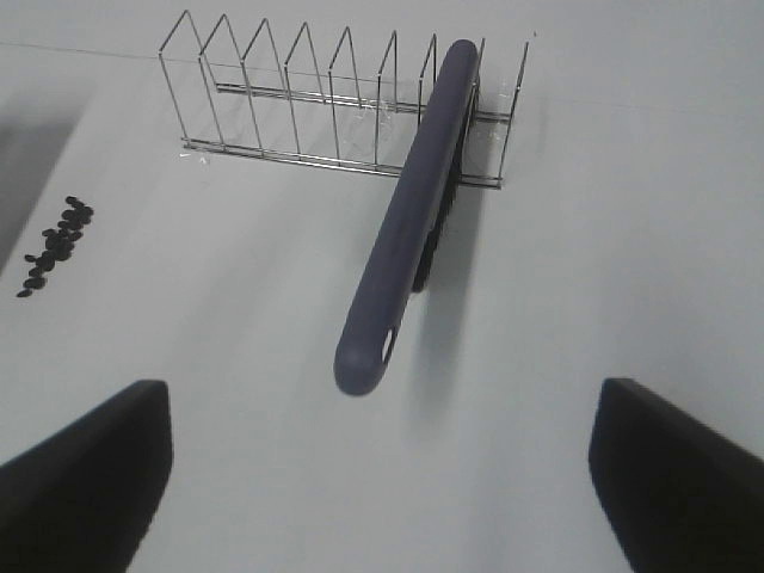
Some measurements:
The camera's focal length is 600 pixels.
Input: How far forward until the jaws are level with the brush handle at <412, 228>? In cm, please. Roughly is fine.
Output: Roughly 25 centimeters.
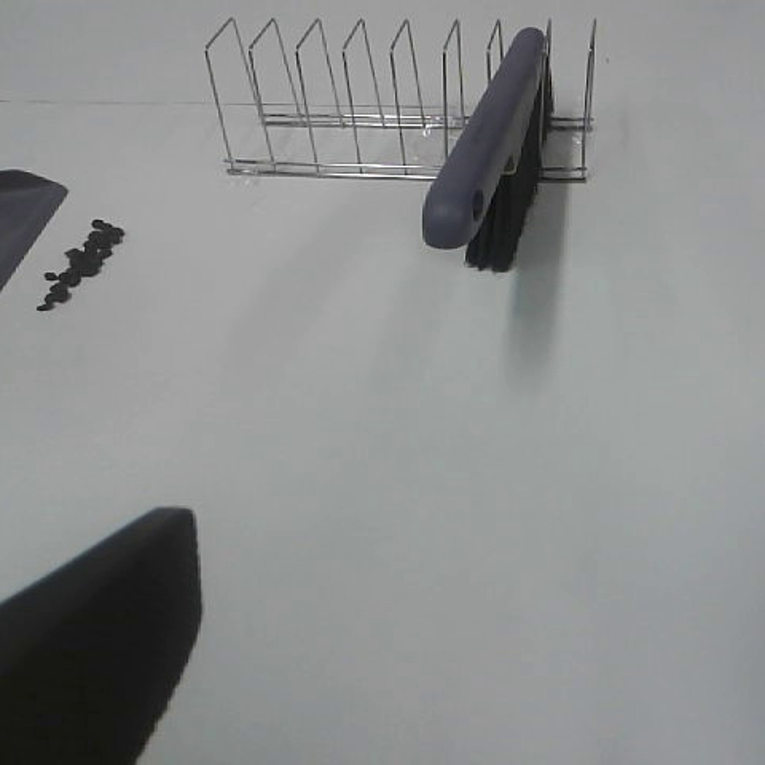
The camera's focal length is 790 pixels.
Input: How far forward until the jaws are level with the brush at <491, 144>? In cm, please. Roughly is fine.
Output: Roughly 37 centimeters.
